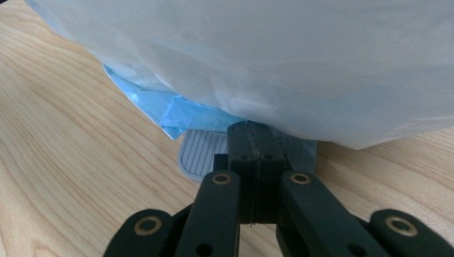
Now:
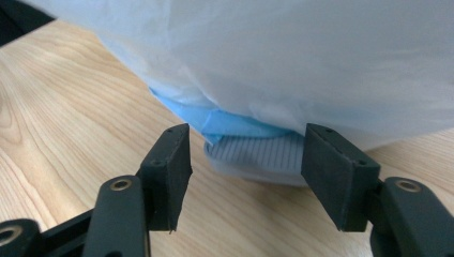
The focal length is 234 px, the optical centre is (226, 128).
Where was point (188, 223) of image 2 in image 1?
hidden
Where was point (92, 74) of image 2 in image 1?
[58, 53]
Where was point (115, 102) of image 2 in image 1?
[79, 84]
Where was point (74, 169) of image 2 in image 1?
[26, 163]
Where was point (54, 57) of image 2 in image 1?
[17, 33]
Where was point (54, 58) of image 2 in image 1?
[17, 35]
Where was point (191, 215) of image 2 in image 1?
hidden
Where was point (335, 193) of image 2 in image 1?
moved
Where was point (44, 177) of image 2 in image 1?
out of view
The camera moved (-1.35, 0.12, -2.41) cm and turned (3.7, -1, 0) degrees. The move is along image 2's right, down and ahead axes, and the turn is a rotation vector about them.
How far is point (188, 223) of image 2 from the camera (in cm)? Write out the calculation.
Match in image 1: hidden, so can't triangulate
Estimated depth ~ 13.5 cm
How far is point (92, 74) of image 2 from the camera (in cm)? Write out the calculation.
Match in image 1: (58, 53)
Lens distortion: small
Without the rotation = (58, 53) rotated by (-3.7, 1, 0) degrees = (67, 70)
Parallax in x = 67 - 92 = -25 px
Pixels from centre = 67 - 226 = -159 px
Depth = (focal length * move right - pixels from centre * move ahead) / parallax = (234 * (-1.35) - (-159) * (-2.41)) / (-25) = (-315.9 - 383.19) / (-25) = -699.09 / (-25) = 28.0 cm
